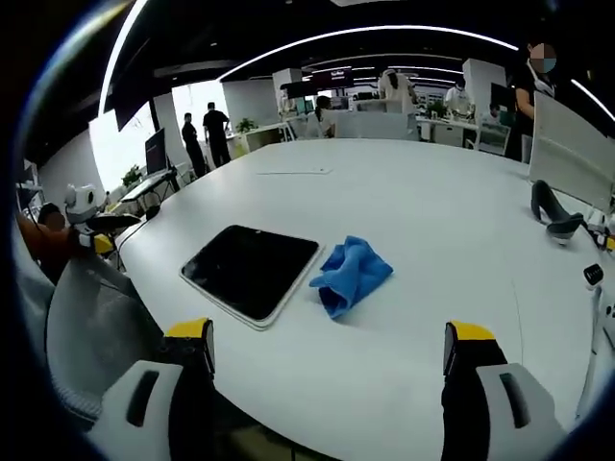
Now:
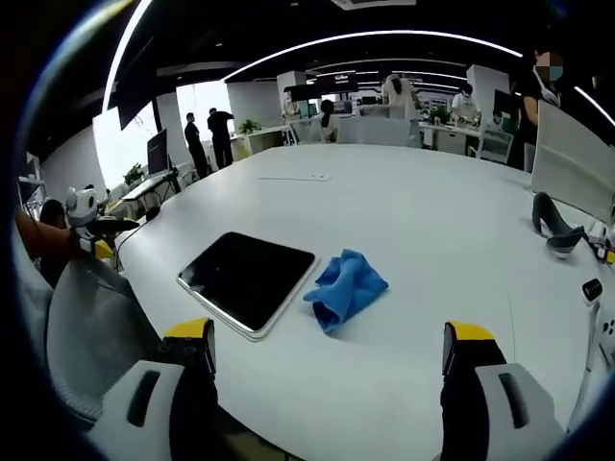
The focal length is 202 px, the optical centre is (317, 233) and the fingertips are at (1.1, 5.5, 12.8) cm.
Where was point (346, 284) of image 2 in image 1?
[351, 270]
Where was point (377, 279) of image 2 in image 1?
[381, 264]
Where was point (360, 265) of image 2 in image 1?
[365, 251]
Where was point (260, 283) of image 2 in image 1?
[265, 273]
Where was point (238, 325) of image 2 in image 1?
[243, 315]
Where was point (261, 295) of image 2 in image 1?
[266, 284]
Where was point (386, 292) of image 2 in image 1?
[391, 277]
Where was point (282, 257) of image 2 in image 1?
[286, 248]
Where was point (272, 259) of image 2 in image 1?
[276, 250]
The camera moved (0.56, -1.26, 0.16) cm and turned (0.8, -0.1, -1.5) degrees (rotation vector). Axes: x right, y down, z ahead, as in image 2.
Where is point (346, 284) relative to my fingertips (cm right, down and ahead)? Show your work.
Match in image 1: (351, 270)
Lens distortion: too large to triangulate
Depth ≈ 22.6 cm
Right of the camera ≈ 3.3 cm
Down from the camera ≈ 5.9 cm
Offset = (right, down, depth) - fingertips = (3.3, 5.9, 22.6) - (1.1, 5.5, 12.8) = (2.2, 0.4, 9.8) cm
Is that point where the fingertips would close? no
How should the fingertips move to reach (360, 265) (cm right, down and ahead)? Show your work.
Match in image 1: (365, 251)
Lens distortion: small
Corrected for the turn = (365, 251) rotated by (-0.8, 0.1, 1.5) degrees = (365, 255)
Parallax in y = 255 - 265 = -10 px
Pixels from centre = 255 - 233 = 22 px
Depth = (focal length * move down - pixels from centre * move ahead) / parallax = (202 * (-1.26) - 22 * 0.16) / (-10) = (-254.52 - 3.52) / (-10) = -258.04 / (-10) = 25.8 cm
Right of the camera ≈ 5.7 cm
Down from the camera ≈ 4.2 cm
Offset = (right, down, depth) - fingertips = (5.7, 4.2, 25.8) - (1.1, 5.5, 12.8) = (4.6, -1.3, 13.0) cm
Is that point where the fingertips would close? no
